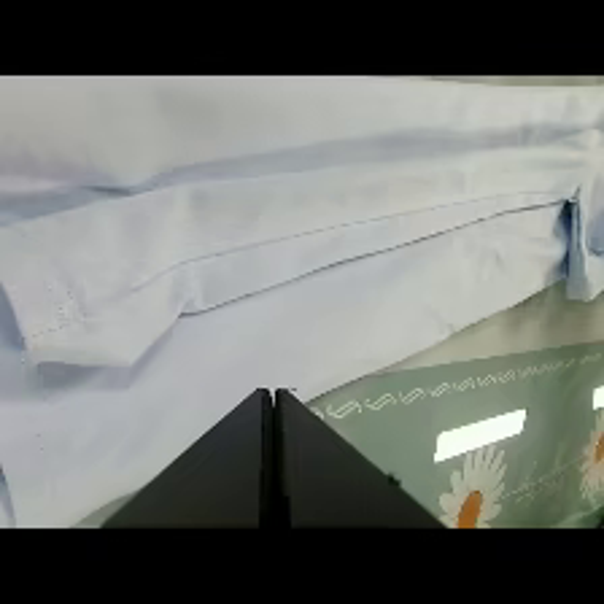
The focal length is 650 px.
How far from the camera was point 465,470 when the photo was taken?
507 mm

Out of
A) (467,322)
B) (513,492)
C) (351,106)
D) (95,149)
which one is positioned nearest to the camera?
(95,149)

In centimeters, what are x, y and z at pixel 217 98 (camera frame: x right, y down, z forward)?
(-2.6, -8.7, 26.2)

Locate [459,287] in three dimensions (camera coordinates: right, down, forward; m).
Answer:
(0.120, -0.017, 0.436)

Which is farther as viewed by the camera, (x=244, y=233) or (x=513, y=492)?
(x=513, y=492)

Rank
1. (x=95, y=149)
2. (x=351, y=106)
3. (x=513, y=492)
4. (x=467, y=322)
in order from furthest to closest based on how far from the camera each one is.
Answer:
(x=513, y=492) > (x=467, y=322) > (x=351, y=106) > (x=95, y=149)

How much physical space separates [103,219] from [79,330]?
4.2 centimetres

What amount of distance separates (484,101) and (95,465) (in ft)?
1.03

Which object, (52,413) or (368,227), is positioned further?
(368,227)

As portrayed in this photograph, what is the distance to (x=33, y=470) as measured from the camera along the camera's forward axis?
24.2 cm

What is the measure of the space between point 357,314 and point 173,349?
12.4 centimetres

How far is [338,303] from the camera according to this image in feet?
1.14

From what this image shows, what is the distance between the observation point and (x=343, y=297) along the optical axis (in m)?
0.35

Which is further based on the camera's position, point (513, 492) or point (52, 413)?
point (513, 492)

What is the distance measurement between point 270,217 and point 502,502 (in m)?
0.40

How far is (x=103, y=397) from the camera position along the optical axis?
0.26 metres

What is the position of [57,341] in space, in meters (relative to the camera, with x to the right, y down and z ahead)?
(-0.081, 0.010, 0.236)

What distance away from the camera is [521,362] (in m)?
0.54

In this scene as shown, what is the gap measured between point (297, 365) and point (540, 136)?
0.27 meters

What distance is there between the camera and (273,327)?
0.32 meters

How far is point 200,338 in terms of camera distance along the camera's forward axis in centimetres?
28.5

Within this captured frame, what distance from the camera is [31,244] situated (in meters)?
0.22

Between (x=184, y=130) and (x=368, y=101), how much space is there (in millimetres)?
116
